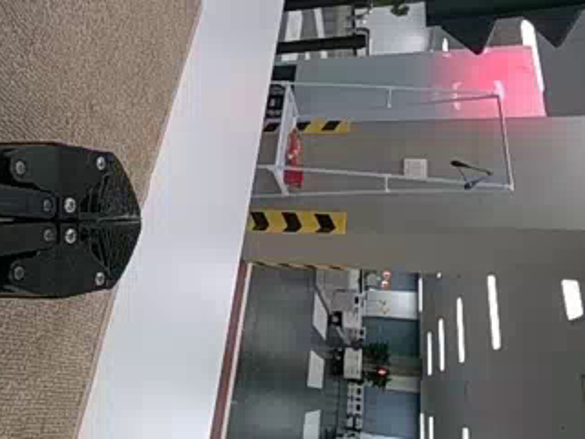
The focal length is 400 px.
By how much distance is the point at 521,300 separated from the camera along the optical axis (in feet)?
16.381

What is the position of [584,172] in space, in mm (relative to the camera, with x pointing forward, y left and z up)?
(2038, -1451, 233)

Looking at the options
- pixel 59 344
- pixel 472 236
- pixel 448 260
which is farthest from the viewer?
pixel 448 260

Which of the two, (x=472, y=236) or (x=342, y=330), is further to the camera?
(x=342, y=330)

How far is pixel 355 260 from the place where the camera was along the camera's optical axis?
2.671m

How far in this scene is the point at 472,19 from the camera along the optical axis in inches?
73.90

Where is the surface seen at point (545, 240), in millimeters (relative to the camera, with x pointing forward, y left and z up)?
(2081, -1291, -107)

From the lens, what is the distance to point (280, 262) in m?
2.880

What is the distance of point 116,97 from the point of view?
225 mm

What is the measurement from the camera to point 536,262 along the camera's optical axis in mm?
2351

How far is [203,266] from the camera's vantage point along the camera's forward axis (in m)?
0.391

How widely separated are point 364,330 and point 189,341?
15.689 meters

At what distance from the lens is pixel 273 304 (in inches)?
160.85

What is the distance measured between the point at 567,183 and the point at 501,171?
300 millimetres

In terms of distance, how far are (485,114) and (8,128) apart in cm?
255.5

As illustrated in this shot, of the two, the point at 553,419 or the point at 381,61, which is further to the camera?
the point at 553,419

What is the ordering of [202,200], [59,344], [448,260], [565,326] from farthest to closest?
[565,326] > [448,260] > [202,200] > [59,344]

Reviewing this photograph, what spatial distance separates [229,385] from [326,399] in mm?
6658

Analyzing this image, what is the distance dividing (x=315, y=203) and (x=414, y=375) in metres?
14.029

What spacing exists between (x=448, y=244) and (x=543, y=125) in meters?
0.804

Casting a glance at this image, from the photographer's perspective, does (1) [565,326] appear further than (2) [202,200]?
Yes

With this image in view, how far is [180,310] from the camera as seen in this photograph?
34.5cm

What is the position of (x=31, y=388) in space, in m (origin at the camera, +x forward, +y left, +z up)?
(0.179, 0.123, -0.080)
